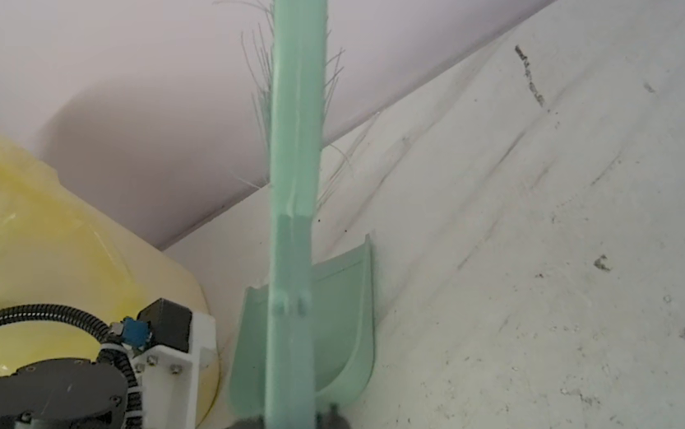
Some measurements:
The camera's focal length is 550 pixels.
quick q: the point at [654, 390] farther from cam than the point at [562, 226]?
No.

quick q: the point at [667, 238] farther from cam than the point at [539, 16]?
No.

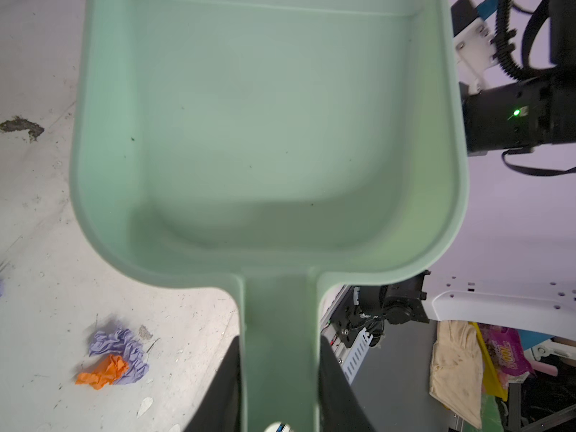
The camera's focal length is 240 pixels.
quick q: the point at [71, 229] farther from cam than the point at [353, 138]?
Yes.

quick q: the mint-green dustpan at pixel [266, 131] farther from cam than the point at [318, 339]?
Yes.

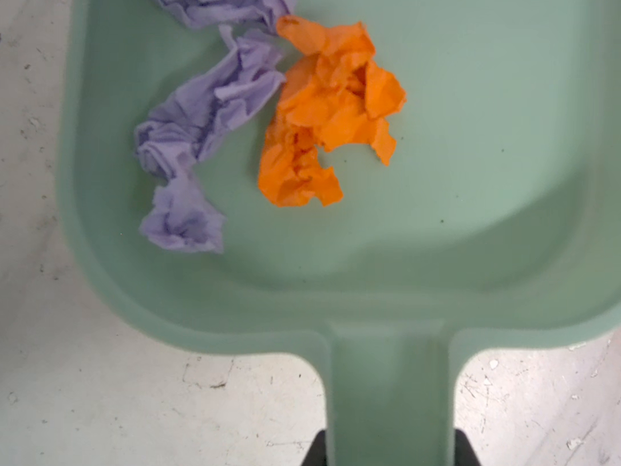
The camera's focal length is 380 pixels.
quick q: the dustpan at pixel [506, 103] farther from cam than the point at [97, 389]?
No.

quick q: the point at [8, 462] farther from cam than the paper scraps at pixel [329, 109]?
Yes.

